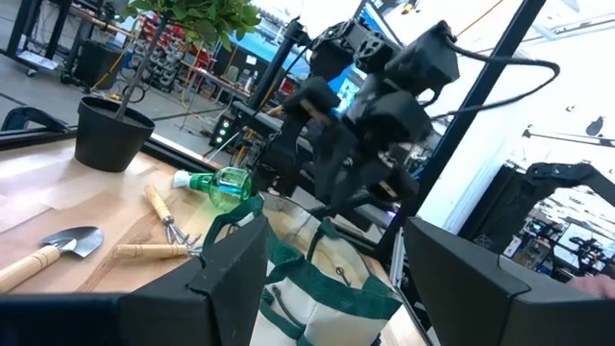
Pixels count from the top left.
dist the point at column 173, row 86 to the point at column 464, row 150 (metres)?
3.91
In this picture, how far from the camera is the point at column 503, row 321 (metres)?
0.06
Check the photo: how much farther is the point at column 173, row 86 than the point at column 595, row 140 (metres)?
0.88
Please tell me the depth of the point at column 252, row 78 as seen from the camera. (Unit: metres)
4.11
